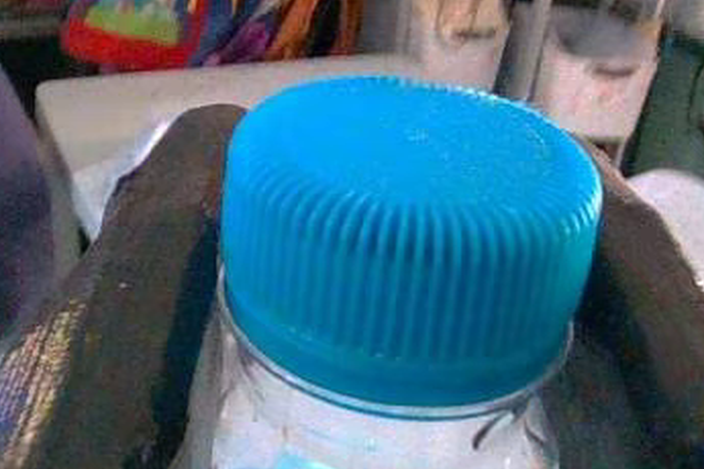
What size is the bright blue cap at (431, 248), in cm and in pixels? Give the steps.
Physical size ≈ 2.9 cm
Opposite edges: (224, 214), (586, 274)
Size in the image = √((586 − 224)² + (274 − 214)²) = 367 px
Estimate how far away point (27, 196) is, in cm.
97.0
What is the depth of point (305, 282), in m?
0.060
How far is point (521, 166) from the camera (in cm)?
6.7
